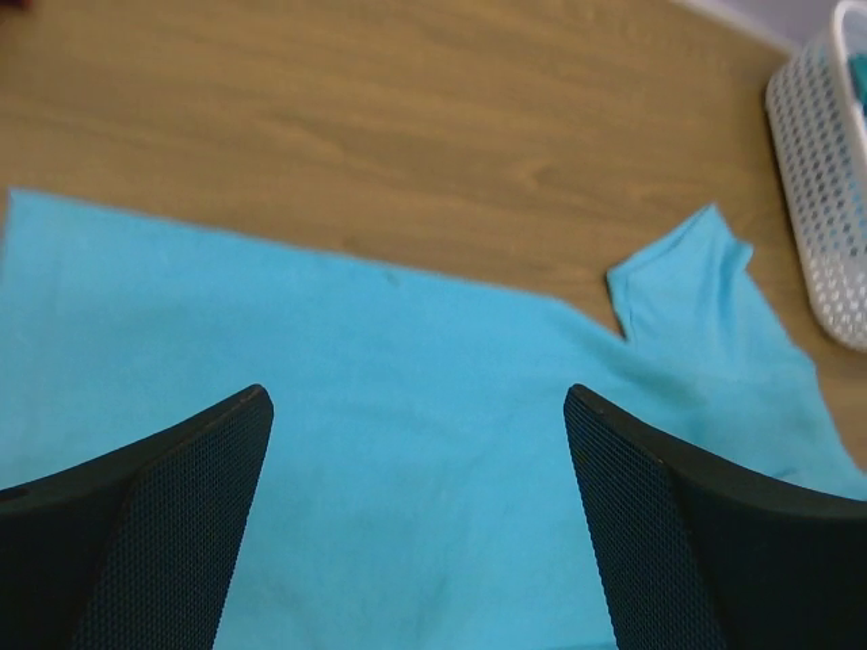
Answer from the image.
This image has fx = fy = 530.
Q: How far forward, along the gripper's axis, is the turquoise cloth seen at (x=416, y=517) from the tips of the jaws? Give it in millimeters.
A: 24
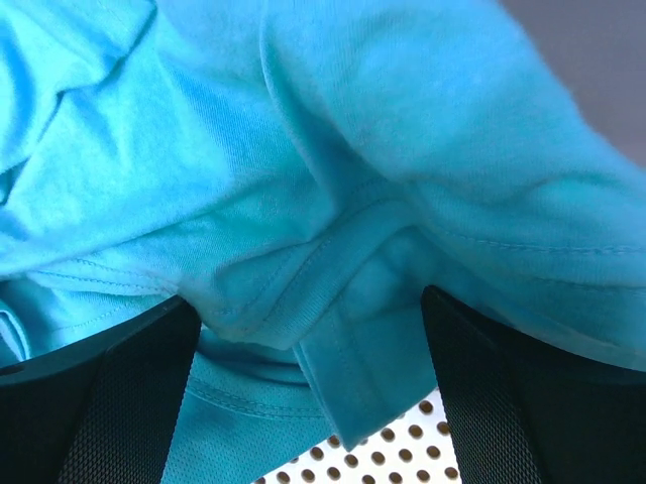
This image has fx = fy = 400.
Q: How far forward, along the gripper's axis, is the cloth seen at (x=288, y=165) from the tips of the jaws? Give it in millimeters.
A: 13
